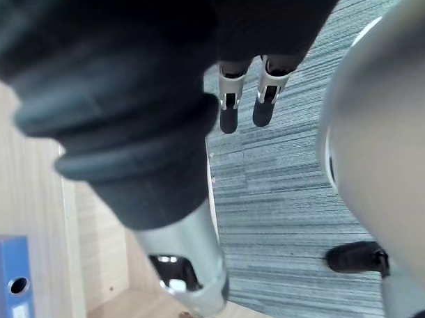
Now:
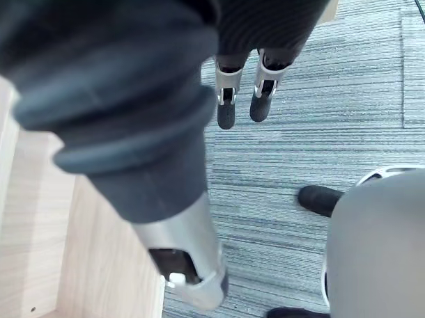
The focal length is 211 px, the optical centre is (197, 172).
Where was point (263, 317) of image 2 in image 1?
[322, 257]
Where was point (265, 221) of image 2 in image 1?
[305, 166]
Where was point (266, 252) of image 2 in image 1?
[313, 195]
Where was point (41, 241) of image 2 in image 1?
[104, 230]
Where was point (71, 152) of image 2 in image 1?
on the gripper
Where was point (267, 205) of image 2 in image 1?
[304, 150]
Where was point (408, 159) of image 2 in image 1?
out of view
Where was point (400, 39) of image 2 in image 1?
out of view
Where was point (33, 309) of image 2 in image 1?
[111, 288]
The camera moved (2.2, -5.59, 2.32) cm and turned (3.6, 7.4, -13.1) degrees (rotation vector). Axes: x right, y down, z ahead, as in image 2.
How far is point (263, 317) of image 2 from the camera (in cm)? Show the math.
Match in image 1: (322, 257)
Lens distortion: small
Corrected for the turn = (322, 257) rotated by (-3.6, -7.4, 13.1) degrees = (268, 290)
Parallax in y = 290 − 317 = -27 px
Pixels from centre = 290 − 172 = 118 px
Depth = (focal length × move down − pixels from centre × move ahead) ÷ parallax = (211 × (-5.59) − 118 × 2.32) ÷ (-27) = (-1179.49 − 273.76) ÷ (-27) = -1453.25 ÷ (-27) = 53.8 cm
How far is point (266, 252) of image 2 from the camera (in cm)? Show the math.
Match in image 1: (313, 195)
Lens distortion: small
Corrected for the turn = (313, 195) rotated by (-3.6, -7.4, 13.1) degrees = (272, 228)
Parallax in y = 228 − 252 = -24 px
Pixels from centre = 228 − 172 = 56 px
Depth = (focal length × move down − pixels from centre × move ahead) ÷ parallax = (211 × (-5.59) − 56 × 2.32) ÷ (-24) = (-1179.49 − 129.92) ÷ (-24) = -1309.41 ÷ (-24) = 54.6 cm
